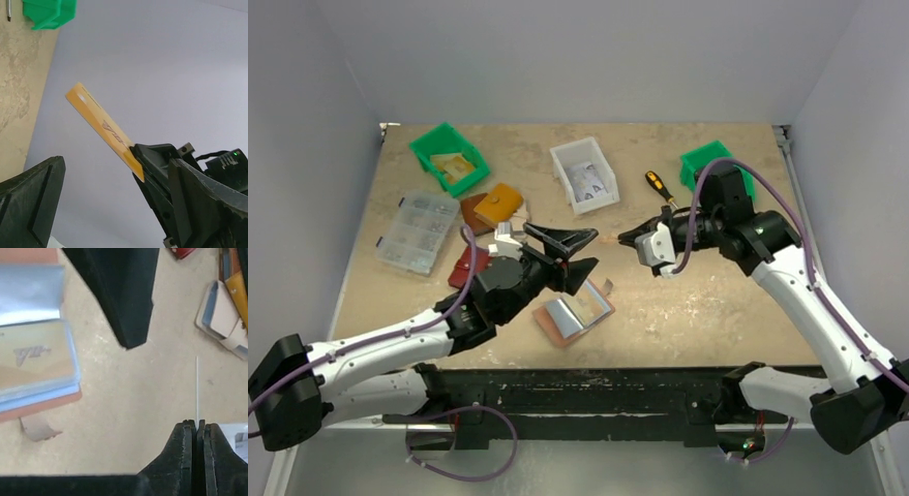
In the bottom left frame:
When point (x=96, y=293) and the tan-gold credit card @ (x=19, y=356) are compared by camera distance, the farther is the tan-gold credit card @ (x=19, y=356).
Looking through the camera, point (x=1, y=468) is about 37.6cm away.
From the look of it, point (x=232, y=378) is 52.8cm from the camera.
For point (x=90, y=252) versus point (x=0, y=319), the deeper object is point (x=0, y=319).
Point (x=0, y=319) and point (x=126, y=310) sit about 21.6cm from each other.
The camera is separated from point (x=12, y=467) by 38.1cm.
